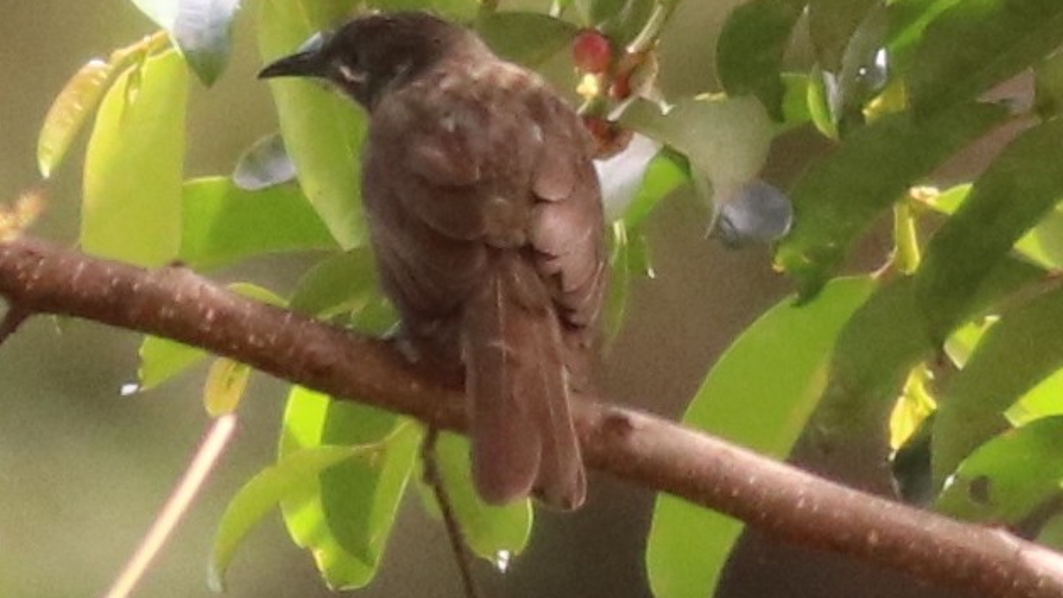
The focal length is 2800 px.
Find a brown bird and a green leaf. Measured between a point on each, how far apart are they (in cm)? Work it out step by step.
Brown bird: at (480, 232), depth ≈ 100.3 cm
Green leaf: at (751, 419), depth ≈ 101.0 cm
Gap across the image ≈ 11.9 cm
Depth gap = 101.0 - 100.3 = 0.7 cm
Distance = sqrt(gap across the image^2 + depth gap^2) = sqrt(11.9^2 + 0.7^2) = 11.9 cm
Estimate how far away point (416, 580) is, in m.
1.326
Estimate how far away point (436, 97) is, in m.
1.080
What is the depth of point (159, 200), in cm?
94.6
